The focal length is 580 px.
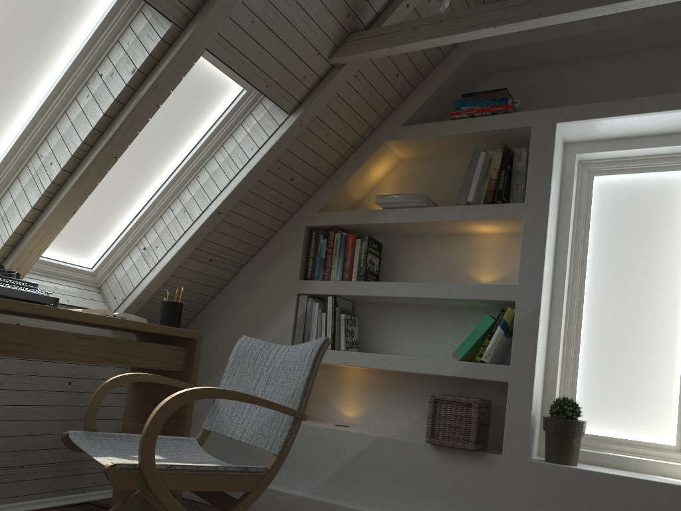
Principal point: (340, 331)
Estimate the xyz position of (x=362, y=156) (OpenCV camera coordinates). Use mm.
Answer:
(101, -818, 2728)

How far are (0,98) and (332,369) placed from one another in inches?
68.6

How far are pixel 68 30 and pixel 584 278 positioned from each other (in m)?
2.14

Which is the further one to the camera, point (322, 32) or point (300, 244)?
point (300, 244)

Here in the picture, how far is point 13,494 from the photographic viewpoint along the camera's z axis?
236 centimetres

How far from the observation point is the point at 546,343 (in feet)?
7.89

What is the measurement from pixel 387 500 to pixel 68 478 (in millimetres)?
1399

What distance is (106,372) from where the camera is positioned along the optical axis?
2713 mm

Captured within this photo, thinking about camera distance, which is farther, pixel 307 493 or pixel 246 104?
pixel 307 493

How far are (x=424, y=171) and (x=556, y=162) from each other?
2.11ft

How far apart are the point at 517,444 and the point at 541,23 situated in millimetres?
1464

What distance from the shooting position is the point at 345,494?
101 inches

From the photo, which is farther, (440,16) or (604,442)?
(604,442)

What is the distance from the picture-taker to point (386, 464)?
8.16 feet

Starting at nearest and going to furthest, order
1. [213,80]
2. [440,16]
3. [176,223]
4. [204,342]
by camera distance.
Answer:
[440,16] < [213,80] < [176,223] < [204,342]

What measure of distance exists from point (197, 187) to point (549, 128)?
4.85 ft

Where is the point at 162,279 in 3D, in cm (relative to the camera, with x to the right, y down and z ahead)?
(-81, -24, 265)

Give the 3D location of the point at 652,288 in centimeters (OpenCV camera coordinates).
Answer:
(128, -18, 240)

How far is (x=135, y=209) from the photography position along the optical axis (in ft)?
8.65

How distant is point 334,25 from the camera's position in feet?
6.96

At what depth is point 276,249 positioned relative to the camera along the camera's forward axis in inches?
114

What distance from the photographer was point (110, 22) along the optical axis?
6.18 ft

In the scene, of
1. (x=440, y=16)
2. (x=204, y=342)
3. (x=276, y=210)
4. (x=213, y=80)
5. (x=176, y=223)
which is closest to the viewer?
(x=440, y=16)
